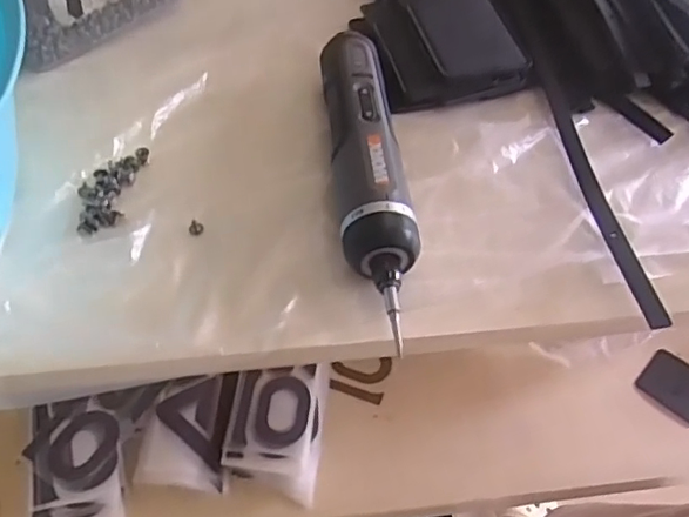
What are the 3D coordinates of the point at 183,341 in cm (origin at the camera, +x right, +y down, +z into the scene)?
(-7.4, 3.8, 29.8)

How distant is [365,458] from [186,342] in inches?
15.23

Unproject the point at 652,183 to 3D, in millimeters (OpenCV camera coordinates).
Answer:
(171, -41, 363)

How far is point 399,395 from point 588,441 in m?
0.196

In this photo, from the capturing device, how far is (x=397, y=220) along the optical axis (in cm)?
30.9

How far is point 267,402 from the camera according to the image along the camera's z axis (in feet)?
2.054

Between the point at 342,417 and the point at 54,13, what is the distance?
0.443 meters

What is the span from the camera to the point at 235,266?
327 mm

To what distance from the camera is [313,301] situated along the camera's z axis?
315 millimetres

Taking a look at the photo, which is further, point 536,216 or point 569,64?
point 569,64

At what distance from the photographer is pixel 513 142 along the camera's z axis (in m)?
0.380

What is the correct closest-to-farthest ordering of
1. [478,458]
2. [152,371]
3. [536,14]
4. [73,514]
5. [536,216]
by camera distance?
[152,371], [536,216], [536,14], [73,514], [478,458]

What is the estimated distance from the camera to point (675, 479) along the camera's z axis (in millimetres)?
647

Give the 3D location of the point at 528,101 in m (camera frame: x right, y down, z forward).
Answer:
(0.115, -0.097, 0.406)

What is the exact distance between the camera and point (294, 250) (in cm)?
33.5

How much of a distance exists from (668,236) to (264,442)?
0.404 metres

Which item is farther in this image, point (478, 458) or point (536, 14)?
point (478, 458)

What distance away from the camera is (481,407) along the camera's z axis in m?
0.669

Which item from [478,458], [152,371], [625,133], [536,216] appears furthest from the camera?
[478,458]

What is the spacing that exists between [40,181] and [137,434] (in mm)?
347

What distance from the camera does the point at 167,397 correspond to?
63.7cm

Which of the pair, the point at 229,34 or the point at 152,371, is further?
the point at 229,34

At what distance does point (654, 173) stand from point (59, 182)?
1.076 feet
